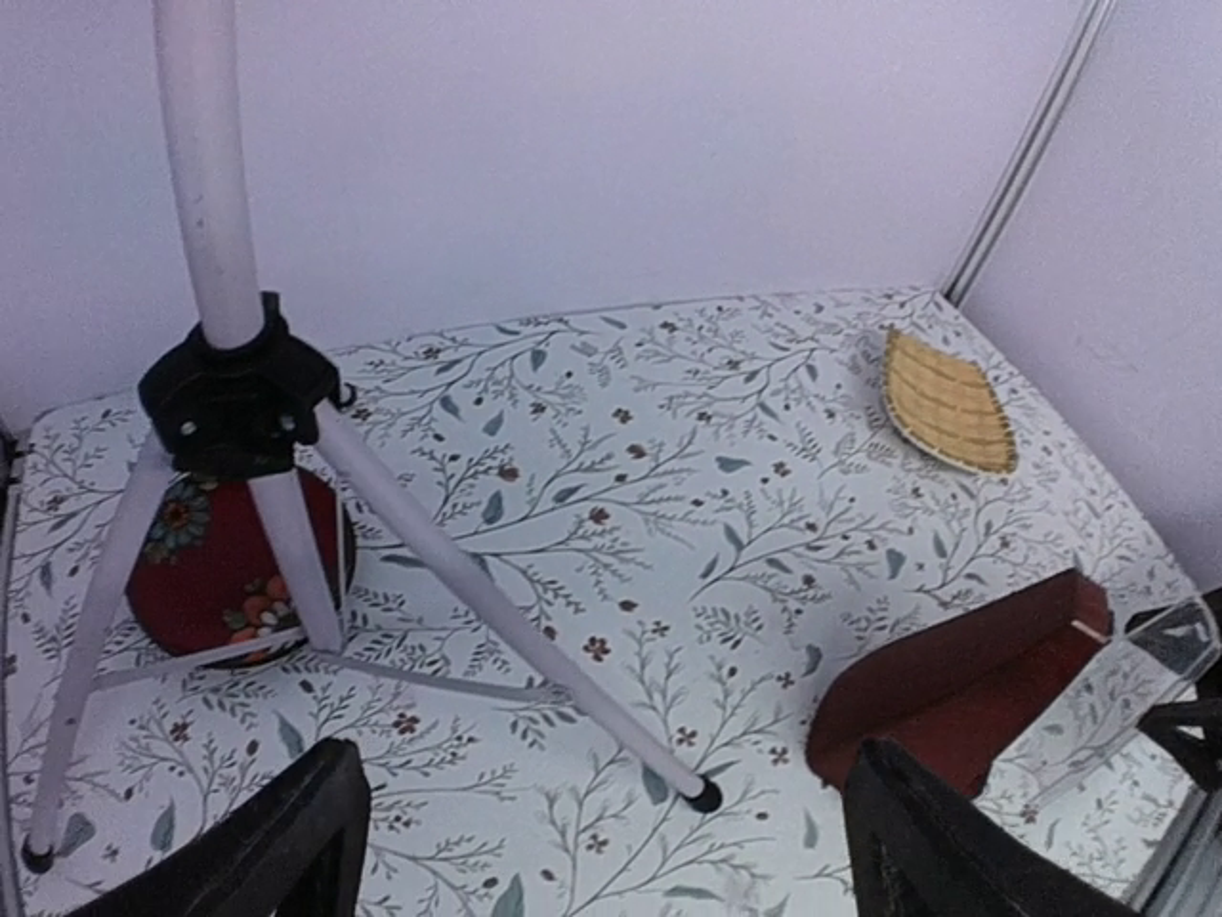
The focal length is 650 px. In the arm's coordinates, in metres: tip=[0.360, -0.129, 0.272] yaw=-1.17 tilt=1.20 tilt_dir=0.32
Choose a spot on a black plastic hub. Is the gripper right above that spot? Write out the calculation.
Black plastic hub: pixel (231, 411)
Where the gripper would land: (509, 891)
Error right in the image ~ -0.102 m
Error up in the image ~ 0.094 m
Image right, in the arm's axes = (cos(yaw), sin(yaw)) = (cos(-1.17), sin(-1.17)) = (0.390, -0.921)
Image up, in the arm's axes = (-sin(yaw), cos(yaw)) = (0.921, 0.390)
Move = error right * image right + error up * image up = -0.102 * (0.390, -0.921) + 0.094 * (0.921, 0.390) = (0.047, 0.131) m
New position = tip + move = (0.360, -0.129) + (0.047, 0.131) = (0.407, 0.002) m
Length of the move = sqrt(0.047**2 + 0.131**2) = 0.139 m
Lined up (within 0.02 m)? 0.139 >= 0.02, so no
